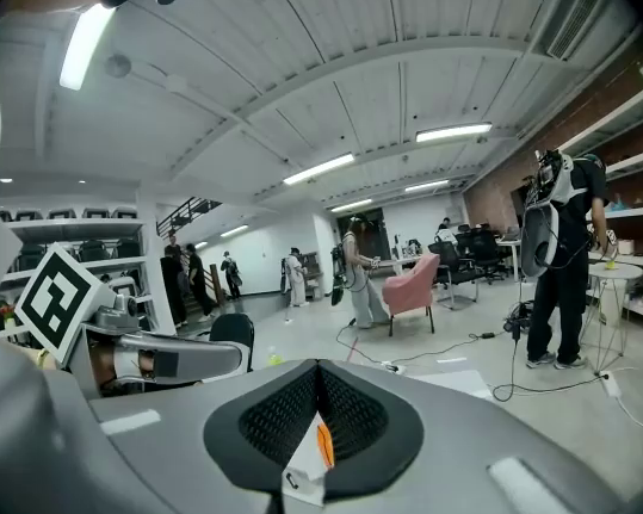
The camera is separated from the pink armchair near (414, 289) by 5.9 feet.
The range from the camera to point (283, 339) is 7.9 feet.
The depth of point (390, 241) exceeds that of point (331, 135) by 8.6 feet.
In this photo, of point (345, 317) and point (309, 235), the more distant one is point (309, 235).
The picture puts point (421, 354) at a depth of 4.6 feet.
